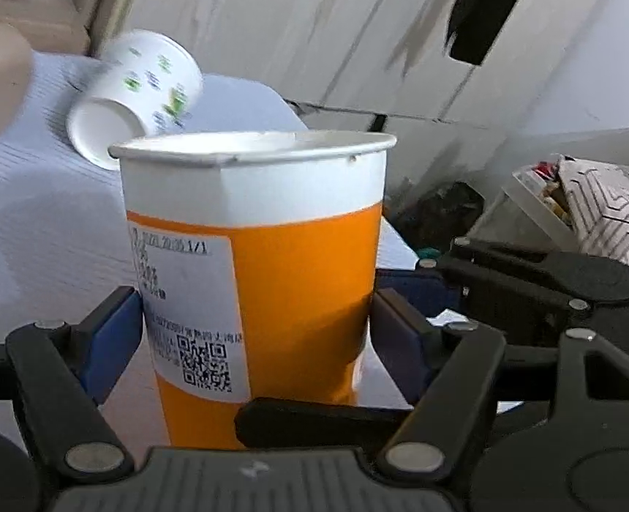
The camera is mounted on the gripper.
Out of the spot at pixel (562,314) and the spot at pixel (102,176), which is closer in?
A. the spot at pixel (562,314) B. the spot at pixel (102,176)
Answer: A
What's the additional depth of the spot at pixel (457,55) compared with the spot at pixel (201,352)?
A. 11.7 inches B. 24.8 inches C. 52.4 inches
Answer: B
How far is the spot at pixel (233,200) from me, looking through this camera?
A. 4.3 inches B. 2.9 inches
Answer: A
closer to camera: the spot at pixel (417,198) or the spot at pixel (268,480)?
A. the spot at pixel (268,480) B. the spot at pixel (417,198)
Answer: A
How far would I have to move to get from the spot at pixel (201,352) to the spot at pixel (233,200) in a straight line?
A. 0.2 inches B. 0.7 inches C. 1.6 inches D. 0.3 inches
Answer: C
